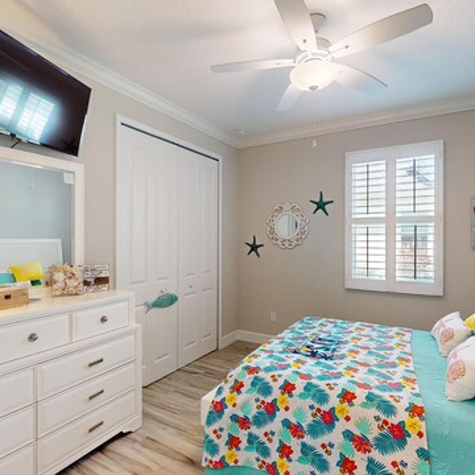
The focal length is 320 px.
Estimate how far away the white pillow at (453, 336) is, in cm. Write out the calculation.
Edge pixels: (438, 351), (471, 329)
True size ~ 25.1 cm
Size in the image = sqrt((471 - 438)**2 + (351 - 329)**2) = 40 px
Distance = focal length * true size / size in the image = 320 * 25.1 / 40 = 200.8 cm
